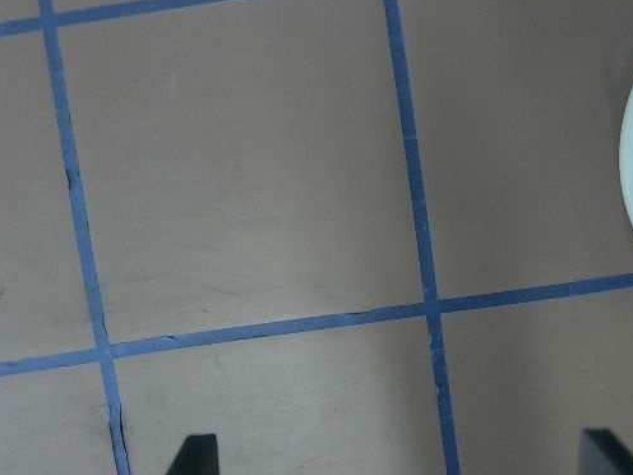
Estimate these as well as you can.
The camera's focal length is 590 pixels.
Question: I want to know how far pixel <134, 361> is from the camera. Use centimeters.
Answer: About 43.6 centimeters.

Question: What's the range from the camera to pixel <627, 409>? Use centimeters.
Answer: About 41.1 centimeters.

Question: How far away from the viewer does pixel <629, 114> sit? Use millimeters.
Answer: About 355 millimeters.

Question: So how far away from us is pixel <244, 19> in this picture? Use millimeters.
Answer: About 411 millimeters.

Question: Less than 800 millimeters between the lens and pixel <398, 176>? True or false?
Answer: True.

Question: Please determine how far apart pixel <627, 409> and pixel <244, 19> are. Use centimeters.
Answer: About 38.6 centimeters.

